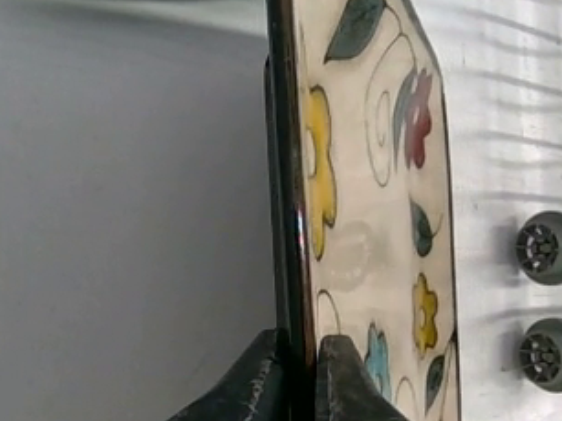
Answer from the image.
(1) What's nearer the camera in this picture, the spot at column 107, row 339 or the spot at column 517, row 339?
Solution: Checking the spot at column 107, row 339 against the spot at column 517, row 339, the one with less depth is the spot at column 107, row 339.
(2) If I'm looking through this camera, how far away is the spot at column 438, row 257 (centimetres)?
Solution: The photo places the spot at column 438, row 257 at a depth of 23.9 cm.
(3) What is the distance between the spot at column 550, row 110 and the spot at column 443, row 248, measured point to point (centimetres)?
Solution: Measured point to point, the spot at column 550, row 110 and the spot at column 443, row 248 are 17.2 cm apart.
(4) Give me the difference in range between the spot at column 550, row 110 and the spot at column 443, row 248, the first being farther. (Unit: centimetres)
Solution: Along the depth axis, the spot at column 550, row 110 lies beyond the spot at column 443, row 248 by 13.3 cm.
(5) how much further is the spot at column 10, row 222 than the spot at column 361, row 414 from the cam
(Unit: centimetres)
Solution: Measured from the camera, the spot at column 10, row 222 sits behind the spot at column 361, row 414 by 11.8 cm.
(6) Calculate the distance from the spot at column 361, row 414 to the spot at column 438, row 257. (Unit: centimetres)
Solution: The spot at column 438, row 257 lies at a distance from the spot at column 361, row 414 of about 15.1 cm.
